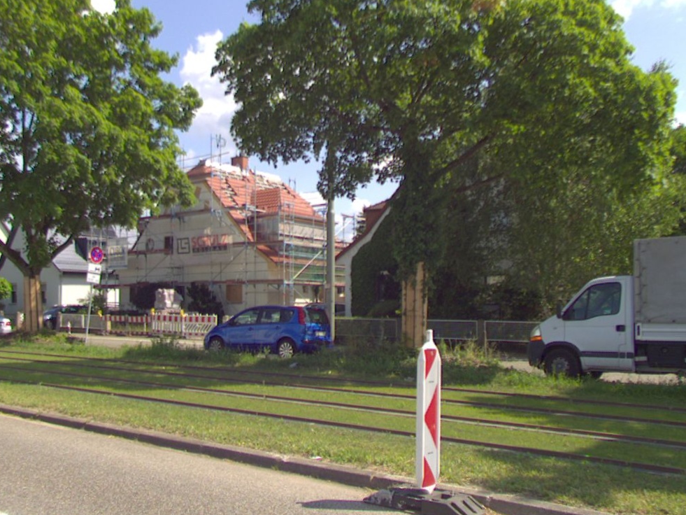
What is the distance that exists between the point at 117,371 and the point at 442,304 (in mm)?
14301

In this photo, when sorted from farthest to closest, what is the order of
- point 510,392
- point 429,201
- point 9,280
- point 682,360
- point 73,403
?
1. point 9,280
2. point 429,201
3. point 682,360
4. point 510,392
5. point 73,403

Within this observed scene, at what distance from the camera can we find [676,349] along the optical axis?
13.6m

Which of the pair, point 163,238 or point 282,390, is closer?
point 282,390

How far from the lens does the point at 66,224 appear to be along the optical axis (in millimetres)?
26519

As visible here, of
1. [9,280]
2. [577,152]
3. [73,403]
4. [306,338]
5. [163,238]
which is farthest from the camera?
[9,280]

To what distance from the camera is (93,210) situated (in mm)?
28267

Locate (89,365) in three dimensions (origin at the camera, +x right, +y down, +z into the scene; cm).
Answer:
(-669, 277, 1768)

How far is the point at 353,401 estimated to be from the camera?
11080 mm

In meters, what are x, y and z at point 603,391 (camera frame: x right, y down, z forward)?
(4.39, 2.23, 12.54)

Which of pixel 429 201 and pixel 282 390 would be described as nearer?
pixel 282 390

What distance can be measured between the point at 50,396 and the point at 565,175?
34.9ft

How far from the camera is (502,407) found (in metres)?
10.8

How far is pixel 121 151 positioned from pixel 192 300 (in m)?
15.1

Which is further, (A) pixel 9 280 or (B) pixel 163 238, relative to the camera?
(A) pixel 9 280

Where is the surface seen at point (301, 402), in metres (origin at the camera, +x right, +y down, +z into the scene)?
(-0.66, 2.21, 10.88)

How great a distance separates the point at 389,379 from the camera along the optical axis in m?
14.4

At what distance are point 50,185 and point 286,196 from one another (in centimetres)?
1952

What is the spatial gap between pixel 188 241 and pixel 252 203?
15.9 ft

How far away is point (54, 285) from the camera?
47.8 meters

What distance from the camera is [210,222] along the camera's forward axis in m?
39.6

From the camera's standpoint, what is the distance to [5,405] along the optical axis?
9.43 meters

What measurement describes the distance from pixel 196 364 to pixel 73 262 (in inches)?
1419
